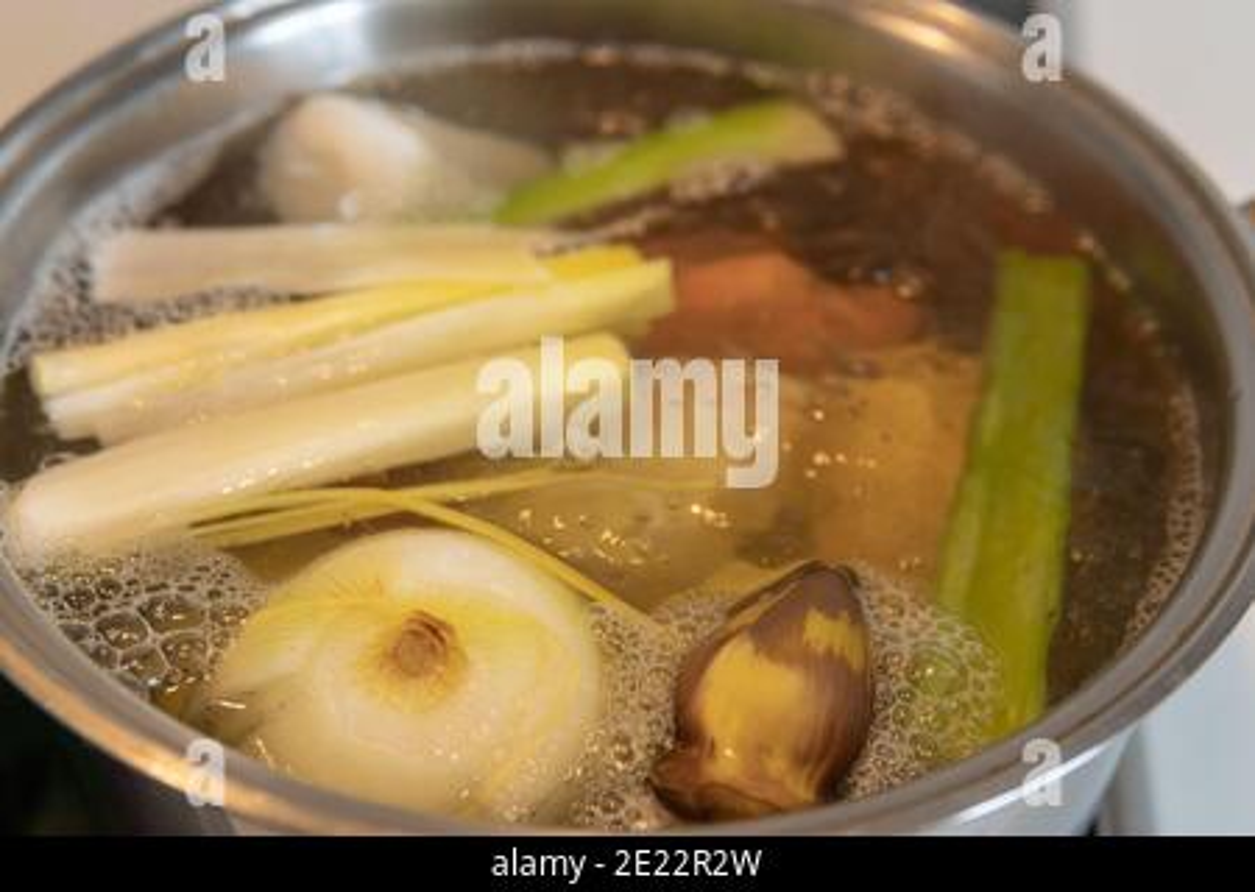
> how long is the submerged vegetable @ <366, 349> actually, not in the image
1) 0.136m
2) 0.080m
1) 0.136m
> How wide should I open the fingers to get around the peeled onion half?
1) 0.070m
2) 0.167m
3) 0.257m
4) 0.108m
1) 0.070m
> The submerged vegetable @ <366, 349> and the peeled onion half: which one is nearer to the camera?
1) the peeled onion half
2) the submerged vegetable
1) the peeled onion half
